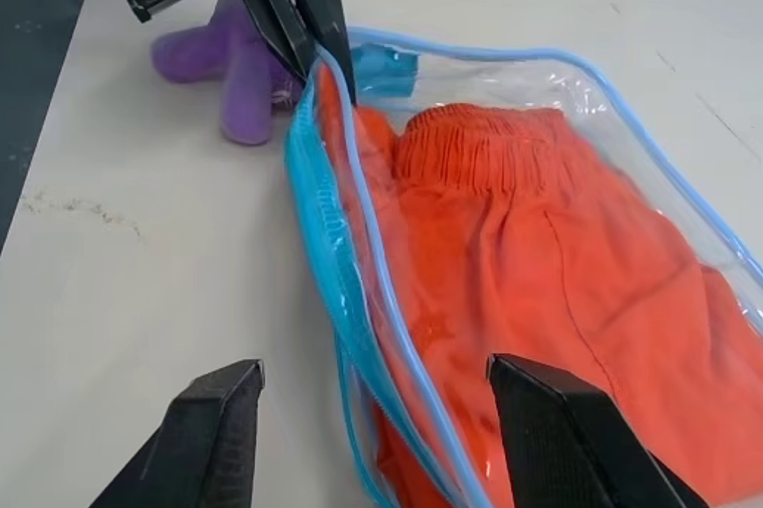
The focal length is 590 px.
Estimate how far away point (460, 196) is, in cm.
23.3
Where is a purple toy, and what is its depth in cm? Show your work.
Position in the image: (236, 84)
Edges: (194, 29), (271, 133)
Span in the image = √((271 − 194)² + (133 − 29)²) = 129 px
Physical span ≈ 6.5 cm
Distance = focal length × physical span / span in the image = 590 × 6.5 / 129 = 29.7 cm
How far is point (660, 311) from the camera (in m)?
0.224
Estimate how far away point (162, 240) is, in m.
0.249
